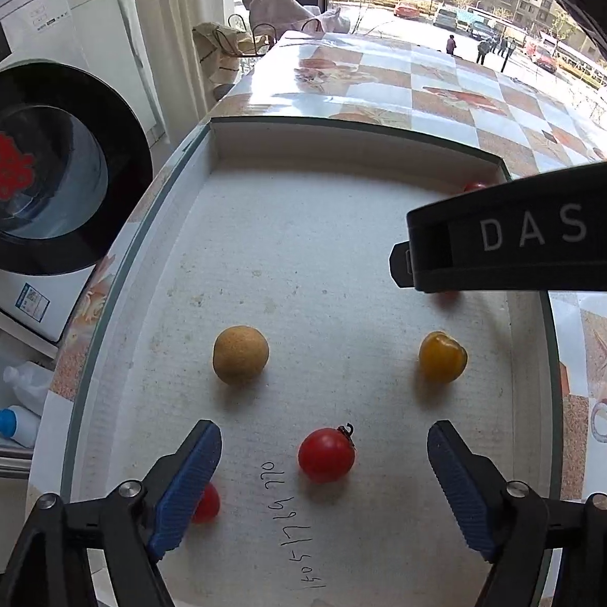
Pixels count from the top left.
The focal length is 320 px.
[request] Does the right half of the photo contain less or more of the yellow fruit at column 443, row 359 than the left half?
[reply] more
[request] Would a gripper nudging the yellow fruit at column 443, row 359 straight to the image's vertical midline push it left or right?
[reply] left
